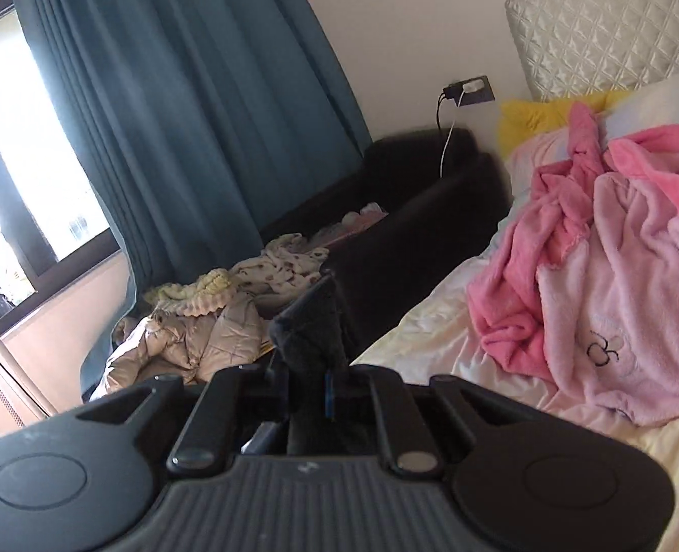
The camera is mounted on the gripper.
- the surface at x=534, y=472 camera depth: 5 cm
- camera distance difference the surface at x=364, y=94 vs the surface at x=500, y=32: 70 cm
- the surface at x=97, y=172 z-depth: 111 cm
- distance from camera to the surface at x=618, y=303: 33 cm
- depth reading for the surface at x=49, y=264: 126 cm
